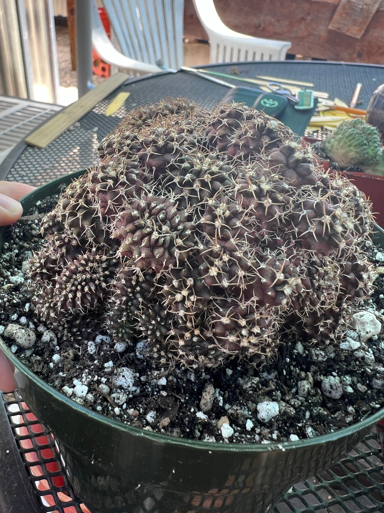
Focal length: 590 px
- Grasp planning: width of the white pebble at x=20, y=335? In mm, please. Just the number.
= 9
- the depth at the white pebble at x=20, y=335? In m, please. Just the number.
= 0.290
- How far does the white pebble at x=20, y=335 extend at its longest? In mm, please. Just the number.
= 16
